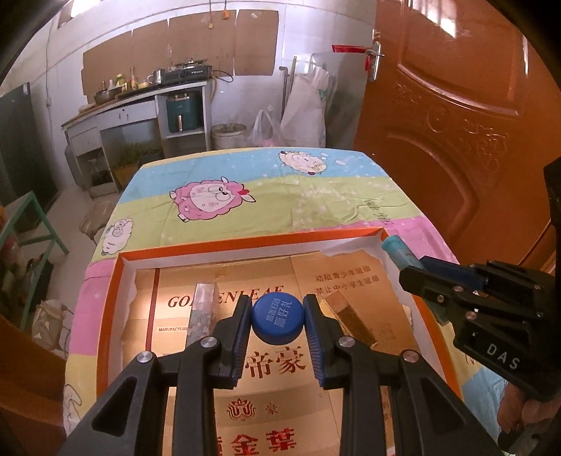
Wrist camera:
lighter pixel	not found
sheep-pattern cloth position in the image	(281,196)
